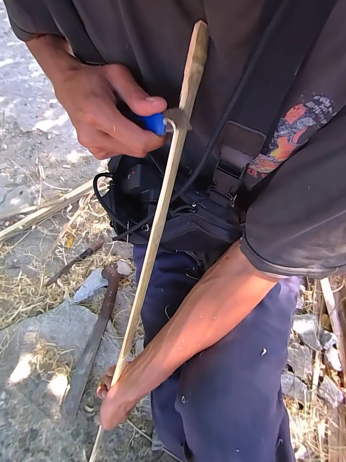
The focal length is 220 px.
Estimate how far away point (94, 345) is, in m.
0.639
